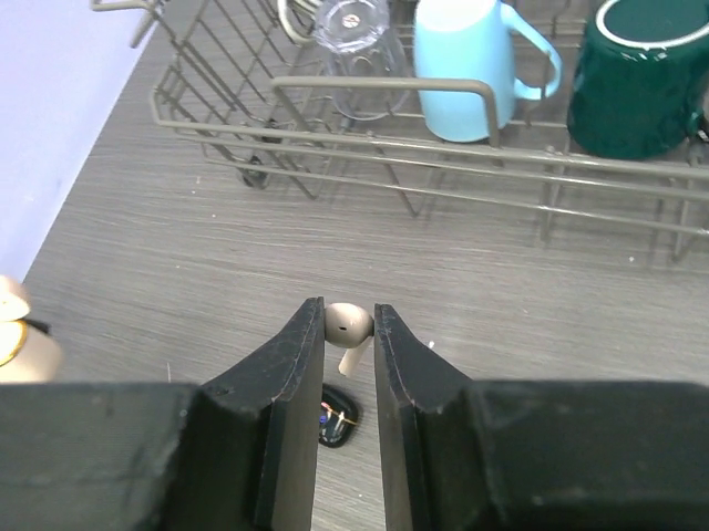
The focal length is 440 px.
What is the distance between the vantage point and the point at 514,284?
36.6 cm

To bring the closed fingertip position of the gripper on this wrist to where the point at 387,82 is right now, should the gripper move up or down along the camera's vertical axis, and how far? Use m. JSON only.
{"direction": "up", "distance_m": 0.112}

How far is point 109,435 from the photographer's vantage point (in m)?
0.031

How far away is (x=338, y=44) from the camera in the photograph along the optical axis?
36.1cm

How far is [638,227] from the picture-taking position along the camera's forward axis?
348 mm

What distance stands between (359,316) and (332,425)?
23.3cm

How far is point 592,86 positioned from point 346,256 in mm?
248

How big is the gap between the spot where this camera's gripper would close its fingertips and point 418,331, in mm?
241

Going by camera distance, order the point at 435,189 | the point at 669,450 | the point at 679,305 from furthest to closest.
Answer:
the point at 435,189 > the point at 679,305 > the point at 669,450

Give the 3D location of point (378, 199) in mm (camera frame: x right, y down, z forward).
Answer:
(23, -67, 445)

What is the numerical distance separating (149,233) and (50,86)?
346 millimetres

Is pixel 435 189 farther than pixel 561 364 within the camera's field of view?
Yes

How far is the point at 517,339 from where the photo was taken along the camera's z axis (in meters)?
0.349

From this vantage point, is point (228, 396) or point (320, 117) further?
point (320, 117)

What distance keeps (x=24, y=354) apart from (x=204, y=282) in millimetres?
314

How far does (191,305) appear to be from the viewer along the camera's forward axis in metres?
0.479

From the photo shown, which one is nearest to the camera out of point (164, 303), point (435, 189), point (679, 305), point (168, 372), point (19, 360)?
point (19, 360)

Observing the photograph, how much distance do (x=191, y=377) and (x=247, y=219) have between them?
0.182 m

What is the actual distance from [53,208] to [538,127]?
2.374 feet

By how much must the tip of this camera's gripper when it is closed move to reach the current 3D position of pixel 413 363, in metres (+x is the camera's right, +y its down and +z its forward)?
(0.015, 0.003, -0.057)

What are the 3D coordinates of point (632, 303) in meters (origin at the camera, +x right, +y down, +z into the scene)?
(0.211, 0.030, 0.330)

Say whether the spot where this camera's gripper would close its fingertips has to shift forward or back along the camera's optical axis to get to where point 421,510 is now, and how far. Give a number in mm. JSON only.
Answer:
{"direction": "back", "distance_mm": 88}

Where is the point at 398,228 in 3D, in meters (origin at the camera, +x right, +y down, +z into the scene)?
(0.041, -0.036, 0.425)

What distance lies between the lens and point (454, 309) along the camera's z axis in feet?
1.233

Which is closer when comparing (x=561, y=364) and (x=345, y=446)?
(x=561, y=364)

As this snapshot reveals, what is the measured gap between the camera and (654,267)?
33.3cm

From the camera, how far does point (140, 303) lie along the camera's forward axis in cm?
50.7
